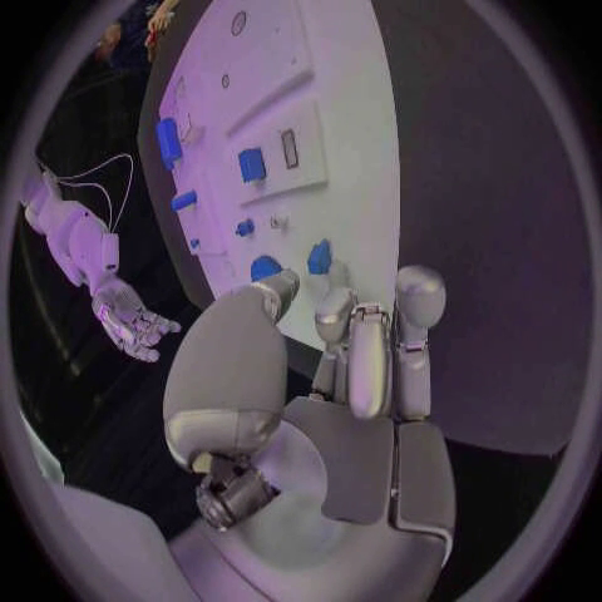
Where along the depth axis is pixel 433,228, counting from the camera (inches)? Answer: It's about 3.6 in away.
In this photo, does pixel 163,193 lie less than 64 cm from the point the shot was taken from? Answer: Yes.
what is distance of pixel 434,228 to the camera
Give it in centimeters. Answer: I'd say 9.0 cm.
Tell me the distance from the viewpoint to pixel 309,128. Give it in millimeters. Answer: It's about 97 mm away.
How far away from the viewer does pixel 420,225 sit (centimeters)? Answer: 9.5 cm from the camera.
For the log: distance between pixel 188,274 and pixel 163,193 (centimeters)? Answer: 21.1 cm or so.
